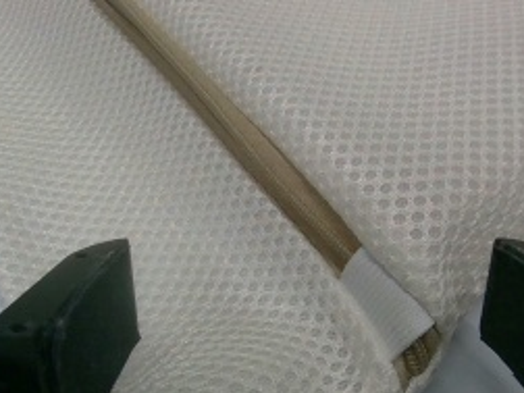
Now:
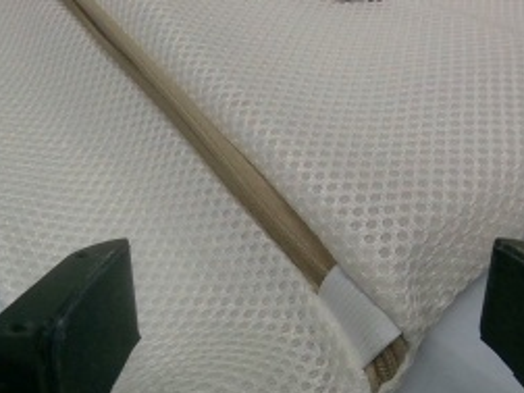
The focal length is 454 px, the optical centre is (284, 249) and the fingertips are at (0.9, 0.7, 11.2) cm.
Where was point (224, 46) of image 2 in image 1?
[235, 8]
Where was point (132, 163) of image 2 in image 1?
[135, 136]
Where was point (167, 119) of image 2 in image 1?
[173, 88]
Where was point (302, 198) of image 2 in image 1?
[323, 174]
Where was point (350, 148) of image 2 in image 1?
[375, 119]
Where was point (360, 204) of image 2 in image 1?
[388, 180]
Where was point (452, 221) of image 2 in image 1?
[490, 199]
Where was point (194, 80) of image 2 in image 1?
[202, 44]
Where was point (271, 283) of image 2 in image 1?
[288, 267]
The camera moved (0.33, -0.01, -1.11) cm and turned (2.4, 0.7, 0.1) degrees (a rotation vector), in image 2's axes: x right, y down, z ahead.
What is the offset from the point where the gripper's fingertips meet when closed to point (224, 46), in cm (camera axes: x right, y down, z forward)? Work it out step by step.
In image 1: (235, 8)
Lens distortion: small
With the camera's turn undone = (235, 8) rotated by (-2.4, -0.7, -0.1) degrees = (230, 32)
Disparity in y = 32 - 46 = -14 px
Pixels from centre = 32 - 249 = -217 px
Depth = (focal length * move down - pixels from centre * move ahead) / disparity = (454 * (-0.01) - (-217) * (-1.11)) / (-14) = (-4.54 - 240.87) / (-14) = -245.41 / (-14) = 17.5 cm
Right of the camera = (x - centre x) * depth / focal length = (224 - 284) * 17.5 / 454 = -2.3 cm
Down from the camera = (y - centre y) * depth / focal length = (46 - 249) * 17.5 / 454 = -7.8 cm
Offset = (right, down, depth) - fingertips = (-2.3, -7.8, 17.5) - (0.9, 0.7, 11.2) = (-3.2, -8.5, 6.3) cm
Between the fingers? no
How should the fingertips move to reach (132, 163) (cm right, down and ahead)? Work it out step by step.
In image 1: (135, 136)
Lens distortion: small
With the camera's turn undone = (135, 136) rotated by (-2.4, -0.7, -0.1) degrees = (130, 156)
Disparity in y = 156 - 163 = -7 px, too small to triangulate
Depth: about 15.4 cm
Right of the camera = (x - centre x) * depth / focal length = (132 - 284) * 15.4 / 454 = -5.2 cm
Down from the camera = (y - centre y) * depth / focal length = (163 - 249) * 15.4 / 454 = -2.9 cm
Offset = (right, down, depth) - fingertips = (-5.2, -2.9, 15.4) - (0.9, 0.7, 11.2) = (-6.1, -3.6, 4.2) cm
Between the fingers? no
